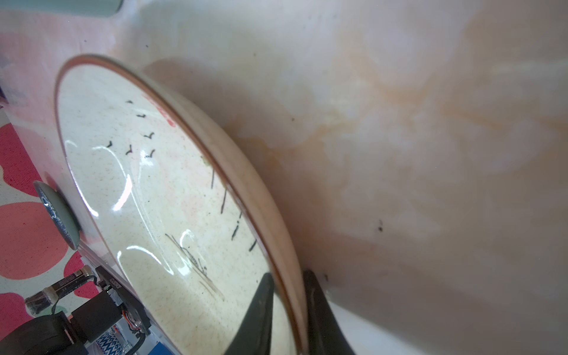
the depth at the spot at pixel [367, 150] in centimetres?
6.2 cm

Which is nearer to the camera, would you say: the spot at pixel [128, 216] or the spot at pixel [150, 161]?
the spot at pixel [150, 161]

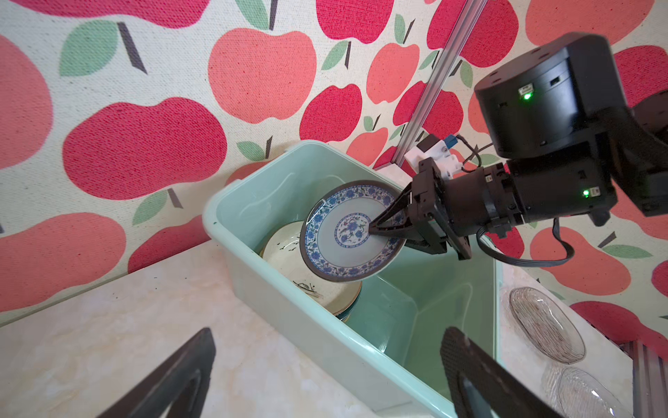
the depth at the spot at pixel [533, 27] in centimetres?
52.2 cm

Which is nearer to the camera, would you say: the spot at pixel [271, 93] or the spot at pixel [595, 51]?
the spot at pixel [595, 51]

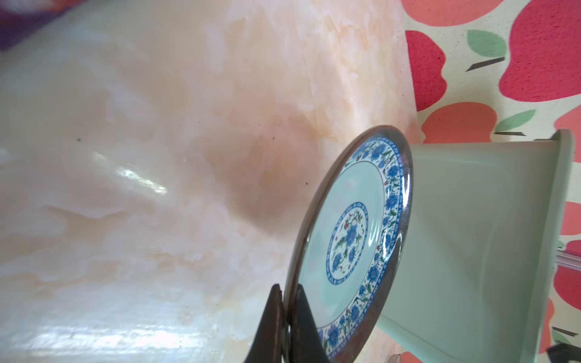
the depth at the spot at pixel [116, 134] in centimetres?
9.7 cm

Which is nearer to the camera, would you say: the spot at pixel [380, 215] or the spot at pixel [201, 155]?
the spot at pixel [201, 155]

